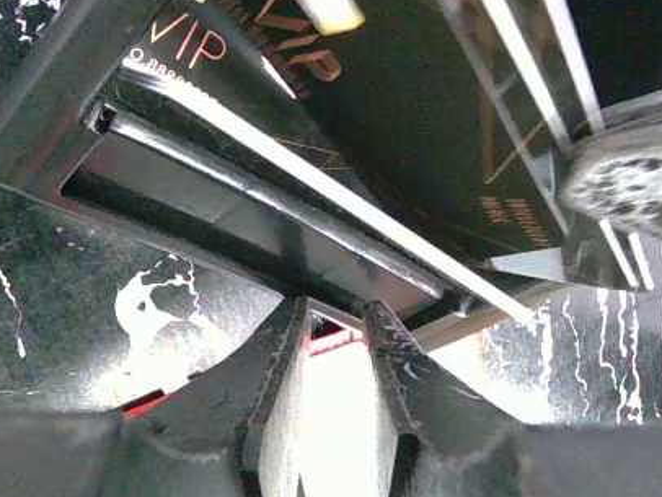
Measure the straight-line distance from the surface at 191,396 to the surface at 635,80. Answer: Best guess: 126 millimetres.
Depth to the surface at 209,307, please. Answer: Maybe 171 millimetres.
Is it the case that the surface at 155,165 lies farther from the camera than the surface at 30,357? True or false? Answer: False
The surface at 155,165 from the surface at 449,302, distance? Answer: ~79 millimetres
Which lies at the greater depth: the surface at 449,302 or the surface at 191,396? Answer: I think the surface at 449,302.
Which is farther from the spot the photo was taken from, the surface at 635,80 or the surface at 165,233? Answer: The more distant is the surface at 635,80.
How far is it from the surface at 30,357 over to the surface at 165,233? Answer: Straight line: 53 millimetres.
